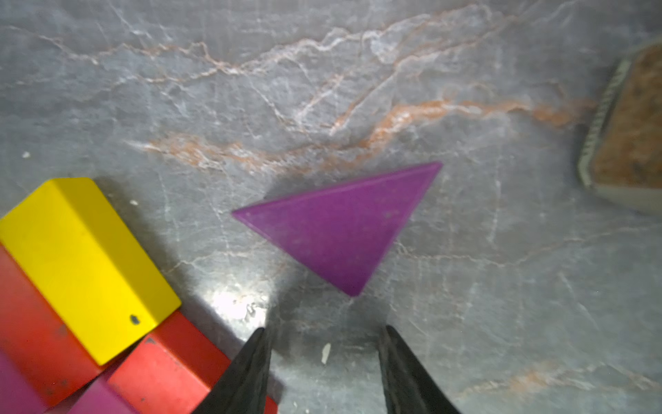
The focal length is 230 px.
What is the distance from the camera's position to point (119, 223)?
93mm

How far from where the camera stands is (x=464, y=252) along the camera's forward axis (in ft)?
0.299

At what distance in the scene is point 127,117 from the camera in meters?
0.090

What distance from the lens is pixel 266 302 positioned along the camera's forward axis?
0.097m

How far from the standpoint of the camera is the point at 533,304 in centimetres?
9.2

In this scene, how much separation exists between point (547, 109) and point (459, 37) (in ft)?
0.130

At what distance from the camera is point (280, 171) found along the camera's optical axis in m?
0.090

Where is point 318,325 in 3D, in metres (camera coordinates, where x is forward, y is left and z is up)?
(0.098, 0.002, -0.047)

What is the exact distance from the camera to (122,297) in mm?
84

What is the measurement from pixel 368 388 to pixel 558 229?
0.097 meters

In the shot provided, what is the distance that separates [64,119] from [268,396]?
0.136 m

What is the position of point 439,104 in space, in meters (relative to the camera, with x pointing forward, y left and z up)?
(0.084, -0.042, 0.034)

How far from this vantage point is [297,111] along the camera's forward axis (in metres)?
0.087

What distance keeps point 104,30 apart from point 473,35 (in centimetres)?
13.5
